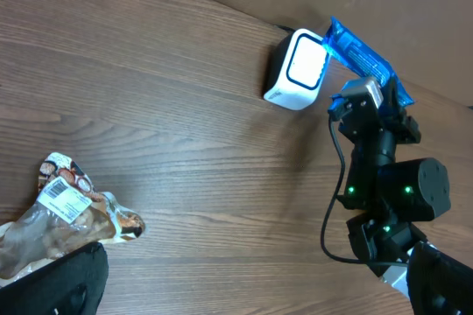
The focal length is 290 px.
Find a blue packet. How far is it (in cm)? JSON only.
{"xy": [345, 47], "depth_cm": 44.2}
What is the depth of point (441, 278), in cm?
6.9
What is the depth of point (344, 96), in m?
0.384
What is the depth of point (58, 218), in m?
0.328
